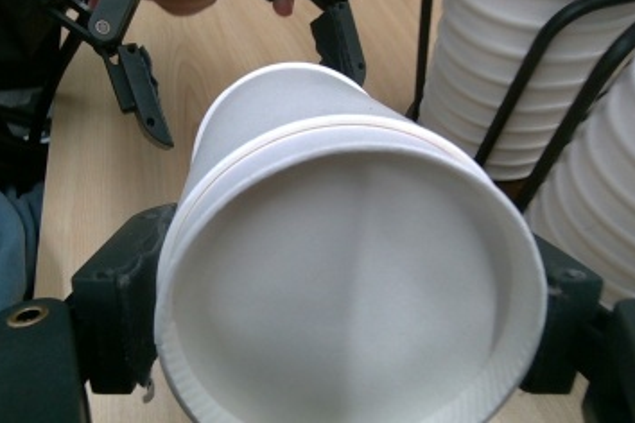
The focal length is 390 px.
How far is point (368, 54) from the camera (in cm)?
33.5
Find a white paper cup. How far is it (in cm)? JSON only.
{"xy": [327, 323], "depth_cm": 7.1}
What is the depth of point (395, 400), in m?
0.08
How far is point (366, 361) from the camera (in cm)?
7.4
